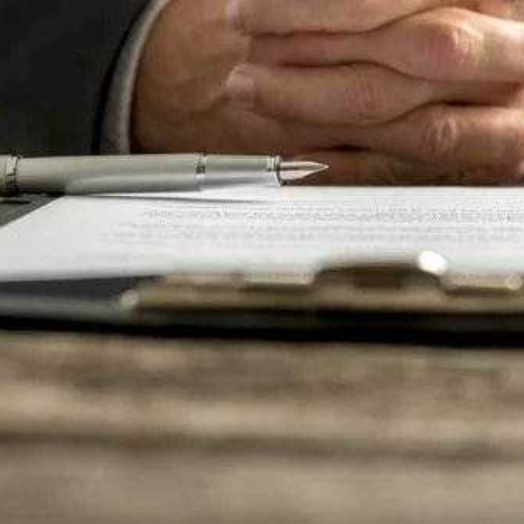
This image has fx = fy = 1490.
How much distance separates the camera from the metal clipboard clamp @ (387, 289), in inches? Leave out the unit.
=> 11.9
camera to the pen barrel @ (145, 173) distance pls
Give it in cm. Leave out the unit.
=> 42.0
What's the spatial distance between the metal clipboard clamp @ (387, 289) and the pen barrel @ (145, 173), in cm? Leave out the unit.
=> 13.7
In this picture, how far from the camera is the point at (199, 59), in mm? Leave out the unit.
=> 556
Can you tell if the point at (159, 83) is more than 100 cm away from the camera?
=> no
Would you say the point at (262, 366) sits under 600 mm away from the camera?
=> yes
